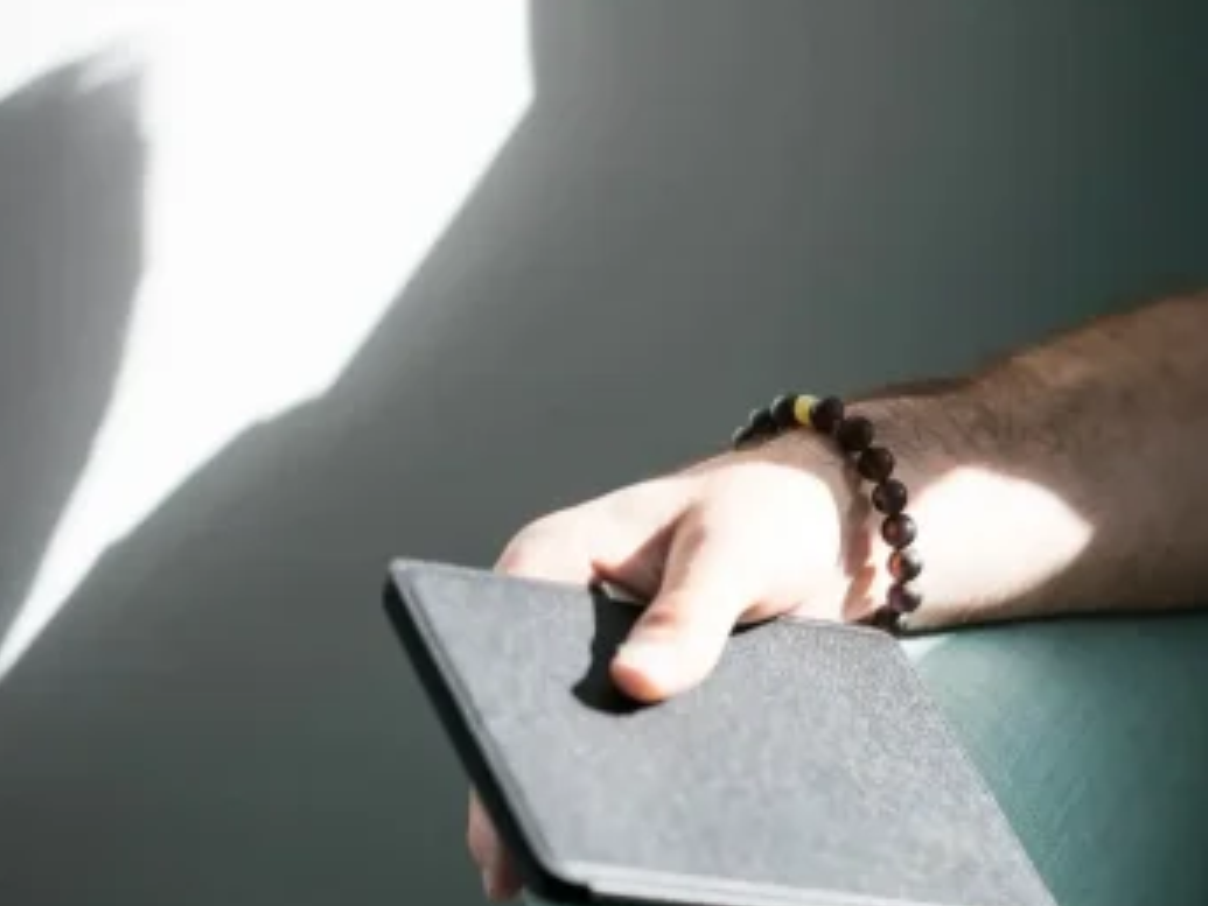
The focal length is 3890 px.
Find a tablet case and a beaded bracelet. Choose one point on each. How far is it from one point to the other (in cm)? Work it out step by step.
Tablet case: at (723, 771), depth ≈ 83.5 cm
Beaded bracelet: at (870, 473), depth ≈ 96.7 cm
Offset across the image ≈ 7.3 cm
Depth offset = 96.7 − 83.5 = 13.2 cm
Total distance = √(offset across the image² + depth offset²) = √(7.3² + 13.2²) = 15.1 cm
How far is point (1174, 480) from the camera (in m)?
1.032
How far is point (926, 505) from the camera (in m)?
0.975
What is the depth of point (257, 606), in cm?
118.2
